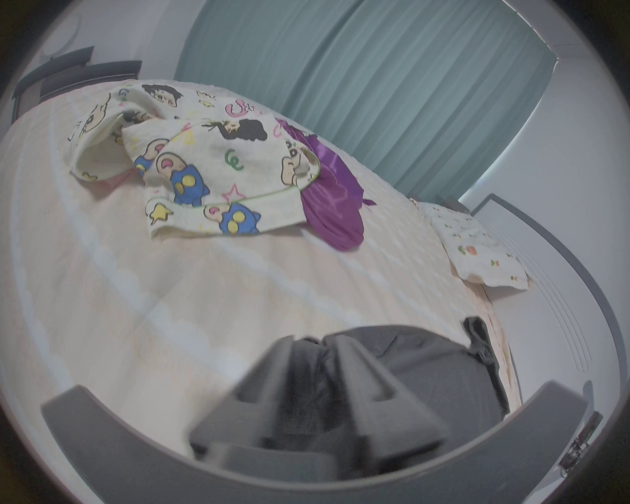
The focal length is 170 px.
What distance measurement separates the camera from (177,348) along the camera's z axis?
0.239ft

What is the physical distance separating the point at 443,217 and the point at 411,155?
0.670 meters

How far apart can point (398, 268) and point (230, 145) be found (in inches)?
11.33

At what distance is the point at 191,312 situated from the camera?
90mm

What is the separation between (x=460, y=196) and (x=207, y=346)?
1802mm

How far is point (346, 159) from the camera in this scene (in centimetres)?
73.8

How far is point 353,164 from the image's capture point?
735 millimetres

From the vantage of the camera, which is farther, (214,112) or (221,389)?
(214,112)

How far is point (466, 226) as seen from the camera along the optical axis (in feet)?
2.308

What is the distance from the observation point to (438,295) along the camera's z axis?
29.0cm

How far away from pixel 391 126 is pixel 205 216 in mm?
1432

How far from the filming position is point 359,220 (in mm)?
216

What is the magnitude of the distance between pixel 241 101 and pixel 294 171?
0.578 ft

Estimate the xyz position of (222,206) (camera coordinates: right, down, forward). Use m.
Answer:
(-0.089, -0.044, 0.148)

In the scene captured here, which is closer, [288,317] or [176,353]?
[176,353]

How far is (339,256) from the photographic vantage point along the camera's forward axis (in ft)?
0.670

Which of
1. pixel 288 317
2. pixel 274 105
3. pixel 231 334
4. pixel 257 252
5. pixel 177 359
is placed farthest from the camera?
pixel 274 105

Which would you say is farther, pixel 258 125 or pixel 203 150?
pixel 258 125

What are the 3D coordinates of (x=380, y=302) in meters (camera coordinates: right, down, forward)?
(0.078, 0.059, 0.188)

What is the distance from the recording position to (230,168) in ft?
0.476

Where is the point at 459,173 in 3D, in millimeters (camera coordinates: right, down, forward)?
(1180, -646, 1046)

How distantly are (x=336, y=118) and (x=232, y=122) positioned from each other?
133.3 centimetres

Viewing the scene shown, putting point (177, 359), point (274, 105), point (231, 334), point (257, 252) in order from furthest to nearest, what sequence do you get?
1. point (274, 105)
2. point (257, 252)
3. point (231, 334)
4. point (177, 359)
